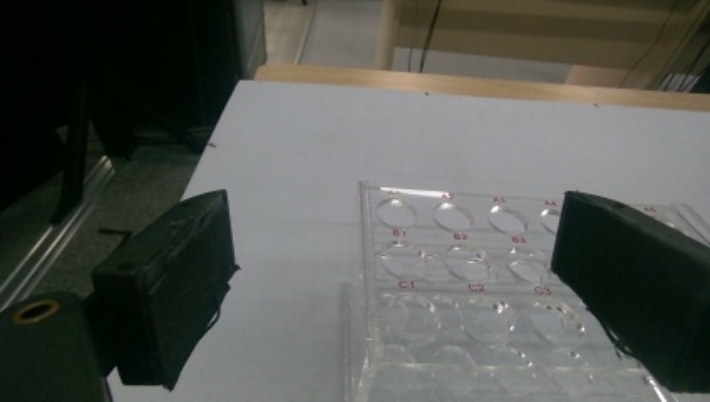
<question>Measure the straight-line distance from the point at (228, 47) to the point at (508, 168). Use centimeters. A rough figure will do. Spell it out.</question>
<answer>One hundred twenty-six centimetres.</answer>
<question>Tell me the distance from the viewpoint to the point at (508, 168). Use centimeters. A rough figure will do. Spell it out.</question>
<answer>Thirty-one centimetres.</answer>
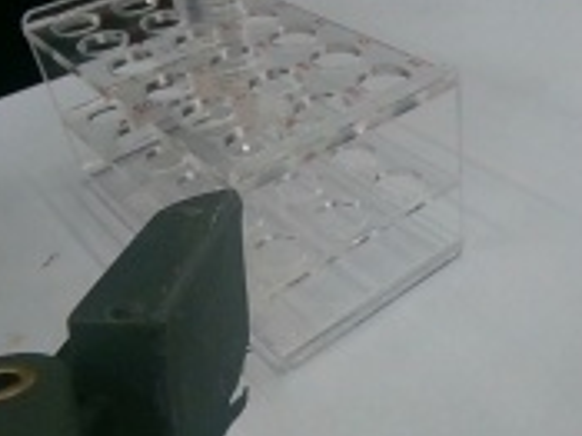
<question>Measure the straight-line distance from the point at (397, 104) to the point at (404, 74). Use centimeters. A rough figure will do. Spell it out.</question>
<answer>Two centimetres.</answer>
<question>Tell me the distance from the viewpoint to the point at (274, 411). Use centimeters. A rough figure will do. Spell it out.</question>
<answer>Twenty-two centimetres.</answer>
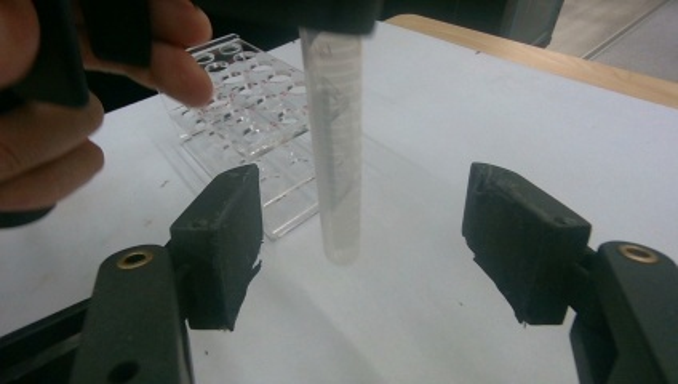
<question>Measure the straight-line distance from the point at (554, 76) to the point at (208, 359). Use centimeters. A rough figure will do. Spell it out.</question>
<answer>Forty centimetres.</answer>
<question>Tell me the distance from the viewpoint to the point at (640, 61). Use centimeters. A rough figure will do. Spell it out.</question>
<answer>One hundred seventy-nine centimetres.</answer>
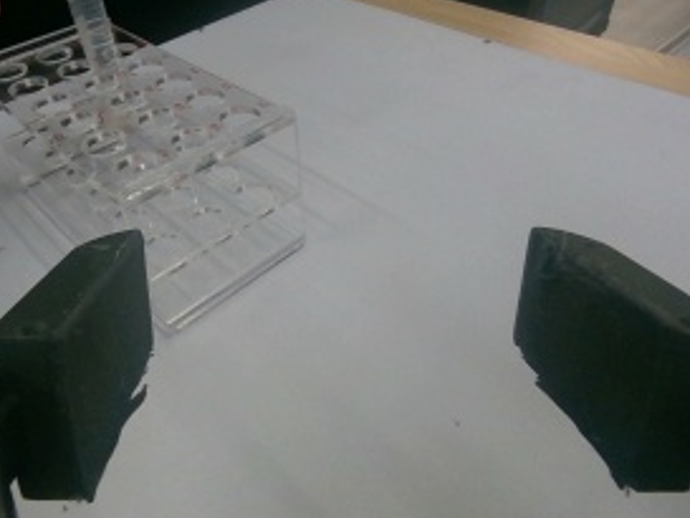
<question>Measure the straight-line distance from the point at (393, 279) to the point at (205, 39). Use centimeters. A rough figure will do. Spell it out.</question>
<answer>Thirty-one centimetres.</answer>
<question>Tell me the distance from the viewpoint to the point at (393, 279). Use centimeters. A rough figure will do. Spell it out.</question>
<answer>Twenty-five centimetres.</answer>
